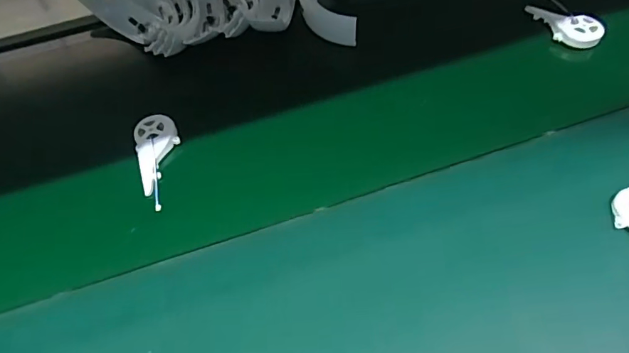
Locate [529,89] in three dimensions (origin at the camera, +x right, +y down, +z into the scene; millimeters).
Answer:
(224, -92, 509)

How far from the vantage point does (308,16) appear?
23.20 inches

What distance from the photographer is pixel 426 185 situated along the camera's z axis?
452mm

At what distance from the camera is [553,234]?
0.41 m

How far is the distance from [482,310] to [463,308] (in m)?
0.01

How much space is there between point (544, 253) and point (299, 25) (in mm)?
396

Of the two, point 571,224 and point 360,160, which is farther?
point 360,160

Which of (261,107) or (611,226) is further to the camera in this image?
(261,107)

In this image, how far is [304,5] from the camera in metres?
0.59

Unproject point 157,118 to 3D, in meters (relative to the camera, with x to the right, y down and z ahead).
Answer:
(-0.173, -0.064, 0.503)

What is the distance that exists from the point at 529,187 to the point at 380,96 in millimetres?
175

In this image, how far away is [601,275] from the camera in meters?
0.39

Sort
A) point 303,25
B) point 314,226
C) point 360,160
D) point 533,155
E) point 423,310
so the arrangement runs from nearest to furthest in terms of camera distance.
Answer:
point 423,310 → point 314,226 → point 533,155 → point 360,160 → point 303,25

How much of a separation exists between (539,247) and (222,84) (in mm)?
443

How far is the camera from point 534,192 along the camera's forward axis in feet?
1.45

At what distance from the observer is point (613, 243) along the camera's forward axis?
0.40 m

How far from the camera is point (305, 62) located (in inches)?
25.19

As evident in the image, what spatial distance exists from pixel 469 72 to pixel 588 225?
194 millimetres

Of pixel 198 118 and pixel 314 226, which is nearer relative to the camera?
pixel 314 226

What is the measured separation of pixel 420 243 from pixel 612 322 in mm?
146

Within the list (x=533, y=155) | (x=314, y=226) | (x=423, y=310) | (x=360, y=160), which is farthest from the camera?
(x=360, y=160)

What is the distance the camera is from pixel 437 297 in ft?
1.26

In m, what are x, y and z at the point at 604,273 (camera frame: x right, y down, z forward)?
(0.227, 0.077, 0.390)
